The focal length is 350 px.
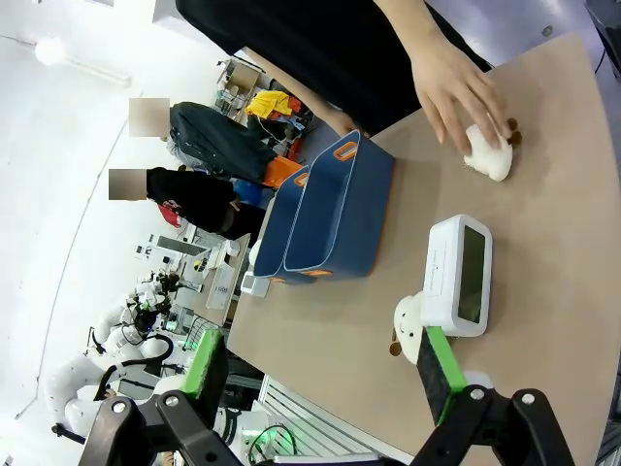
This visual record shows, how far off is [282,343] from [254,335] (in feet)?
0.69

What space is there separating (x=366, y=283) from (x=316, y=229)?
0.686 ft

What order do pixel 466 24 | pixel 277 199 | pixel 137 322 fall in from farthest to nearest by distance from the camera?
pixel 466 24, pixel 137 322, pixel 277 199

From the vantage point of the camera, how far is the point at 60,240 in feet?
13.68

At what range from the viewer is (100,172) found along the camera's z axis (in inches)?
178.17

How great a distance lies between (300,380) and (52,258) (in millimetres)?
4998

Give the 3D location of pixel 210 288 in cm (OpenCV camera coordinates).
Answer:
(-79.0, 38.2, 265.8)

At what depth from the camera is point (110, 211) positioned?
4626 mm

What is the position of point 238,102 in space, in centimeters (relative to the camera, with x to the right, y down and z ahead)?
(-95.8, -180.4, 432.1)

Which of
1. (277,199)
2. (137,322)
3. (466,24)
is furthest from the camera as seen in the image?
(466,24)

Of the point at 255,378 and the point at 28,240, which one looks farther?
the point at 28,240

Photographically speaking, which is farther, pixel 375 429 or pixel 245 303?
pixel 245 303

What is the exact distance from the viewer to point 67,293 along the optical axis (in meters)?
4.18

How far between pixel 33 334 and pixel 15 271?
0.94 meters

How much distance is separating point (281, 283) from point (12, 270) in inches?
195.80

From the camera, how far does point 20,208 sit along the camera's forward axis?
3792 millimetres

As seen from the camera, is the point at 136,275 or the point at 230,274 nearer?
the point at 230,274

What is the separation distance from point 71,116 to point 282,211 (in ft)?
16.72

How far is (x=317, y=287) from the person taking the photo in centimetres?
77.6

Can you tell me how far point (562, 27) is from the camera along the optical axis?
3.976 ft

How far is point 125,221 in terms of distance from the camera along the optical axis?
4.76 meters

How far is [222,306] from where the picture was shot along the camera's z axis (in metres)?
2.19

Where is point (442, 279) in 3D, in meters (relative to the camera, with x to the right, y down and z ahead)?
(0.145, 0.043, 0.368)
